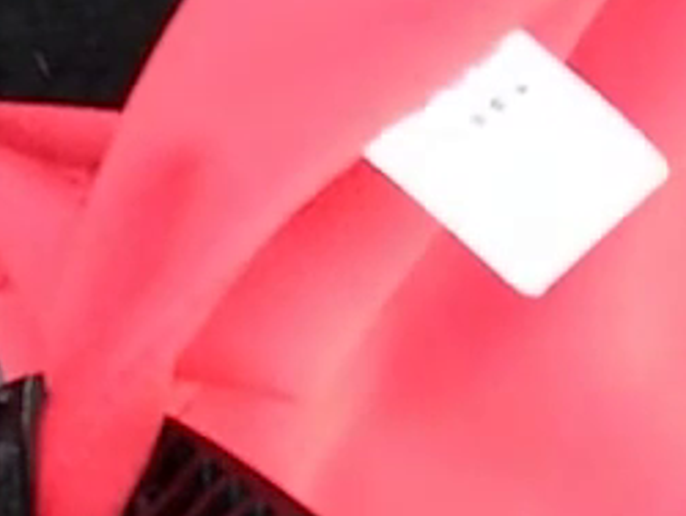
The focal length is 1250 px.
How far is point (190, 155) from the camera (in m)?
0.125
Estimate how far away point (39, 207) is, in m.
0.134
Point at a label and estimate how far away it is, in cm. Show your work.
Location: (539, 177)
Endpoints: (450, 230), (591, 88)
Size in pixels = √((591 - 450)² + (230 - 88)²) = 200 px
Real size ≈ 2.1 cm
Distance from the camera = focal length · real size / size in pixels = 1250 · 2.1 / 200 = 13.1 cm
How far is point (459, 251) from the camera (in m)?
0.145
